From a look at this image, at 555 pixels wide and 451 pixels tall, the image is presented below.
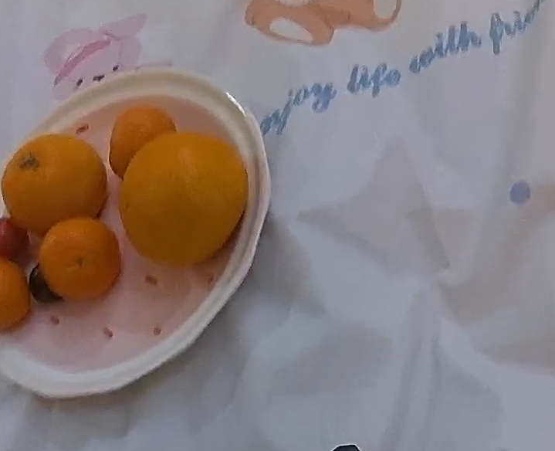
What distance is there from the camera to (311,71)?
25.9 centimetres

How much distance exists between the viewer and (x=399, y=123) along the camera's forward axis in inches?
9.11

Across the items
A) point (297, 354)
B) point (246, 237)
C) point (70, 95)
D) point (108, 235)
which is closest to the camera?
point (297, 354)

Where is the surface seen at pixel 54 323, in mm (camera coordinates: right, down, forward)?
(-125, 54, 243)

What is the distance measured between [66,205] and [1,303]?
0.210 feet

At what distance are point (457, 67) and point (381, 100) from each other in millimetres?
48

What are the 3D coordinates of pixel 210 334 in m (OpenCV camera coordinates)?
(-0.030, 0.049, 0.209)

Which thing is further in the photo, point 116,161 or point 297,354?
point 116,161

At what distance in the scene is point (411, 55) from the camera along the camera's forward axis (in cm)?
24.7

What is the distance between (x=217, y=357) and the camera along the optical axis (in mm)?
203

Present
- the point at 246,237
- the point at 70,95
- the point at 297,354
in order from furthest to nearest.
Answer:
the point at 70,95 → the point at 246,237 → the point at 297,354

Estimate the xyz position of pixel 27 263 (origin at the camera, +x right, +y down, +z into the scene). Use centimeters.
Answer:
(-14.7, 1.9, 25.4)

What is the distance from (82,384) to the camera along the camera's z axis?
0.641ft

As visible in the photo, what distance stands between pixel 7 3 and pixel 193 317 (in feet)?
1.26

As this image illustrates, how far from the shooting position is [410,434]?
0.17m

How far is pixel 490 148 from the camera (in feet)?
0.69

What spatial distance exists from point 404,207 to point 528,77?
0.335 ft

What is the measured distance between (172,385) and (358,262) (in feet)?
0.33

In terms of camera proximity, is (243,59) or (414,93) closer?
(414,93)

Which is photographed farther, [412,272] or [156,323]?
[156,323]

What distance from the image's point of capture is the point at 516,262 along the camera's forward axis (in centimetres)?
18.5

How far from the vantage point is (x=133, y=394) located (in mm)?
209

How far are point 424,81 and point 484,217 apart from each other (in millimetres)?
81
